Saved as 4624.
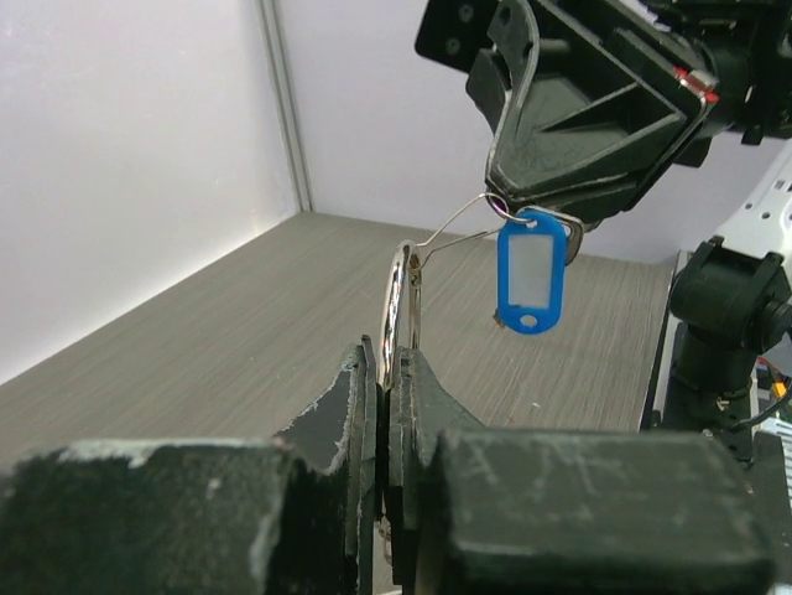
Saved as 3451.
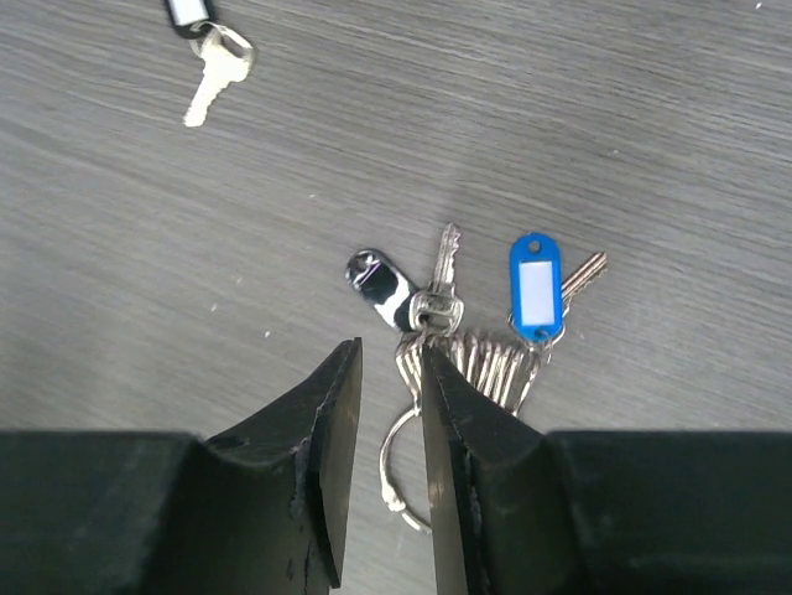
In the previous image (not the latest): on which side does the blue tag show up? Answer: right
